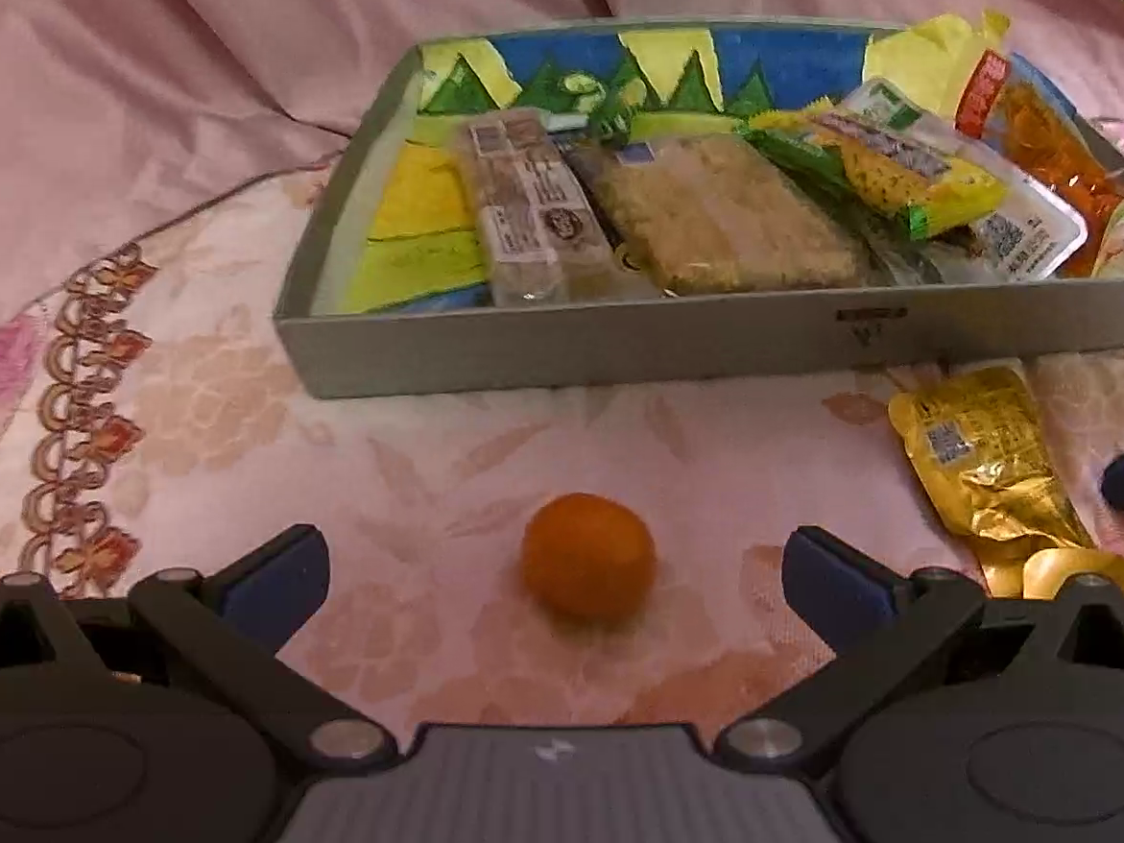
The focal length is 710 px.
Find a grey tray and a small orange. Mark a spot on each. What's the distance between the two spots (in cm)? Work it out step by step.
Grey tray: at (744, 334), depth ~ 20.5 cm
Small orange: at (589, 569), depth ~ 15.8 cm
Offset across the image ~ 7.3 cm
Depth offset = 20.5 - 15.8 = 4.7 cm
Distance = sqrt(offset across the image**2 + depth offset**2) = sqrt(7.3**2 + 4.7**2) = 8.7 cm
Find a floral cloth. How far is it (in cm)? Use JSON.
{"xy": [73, 411], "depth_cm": 22.8}
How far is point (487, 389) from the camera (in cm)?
22.4
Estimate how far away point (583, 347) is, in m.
0.212
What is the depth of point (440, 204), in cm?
30.7
